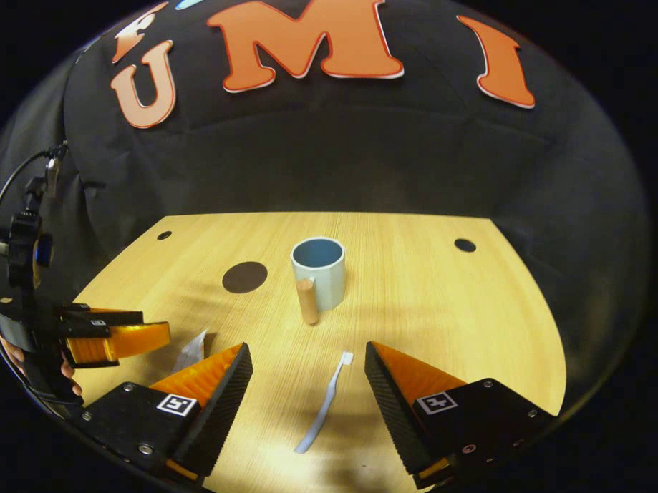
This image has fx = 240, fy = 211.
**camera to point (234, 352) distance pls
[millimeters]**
about 123 millimeters

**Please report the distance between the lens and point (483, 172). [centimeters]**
about 48.7 centimeters

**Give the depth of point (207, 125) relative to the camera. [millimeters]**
about 438 millimeters

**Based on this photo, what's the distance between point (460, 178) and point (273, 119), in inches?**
about 19.5 inches

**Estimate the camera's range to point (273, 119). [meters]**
about 0.439 meters

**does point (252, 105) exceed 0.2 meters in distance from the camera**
yes

